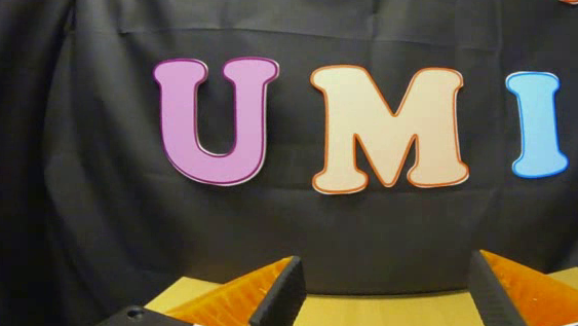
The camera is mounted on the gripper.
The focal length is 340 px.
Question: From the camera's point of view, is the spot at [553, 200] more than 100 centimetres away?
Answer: No.

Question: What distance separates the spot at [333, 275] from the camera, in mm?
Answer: It's 726 millimetres away.

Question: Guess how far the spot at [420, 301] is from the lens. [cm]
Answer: It's 66.9 centimetres away.

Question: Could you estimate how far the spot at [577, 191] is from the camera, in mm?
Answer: Roughly 591 millimetres.

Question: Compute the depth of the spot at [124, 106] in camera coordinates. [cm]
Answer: Its depth is about 74.7 centimetres.

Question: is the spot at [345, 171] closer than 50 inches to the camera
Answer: Yes.

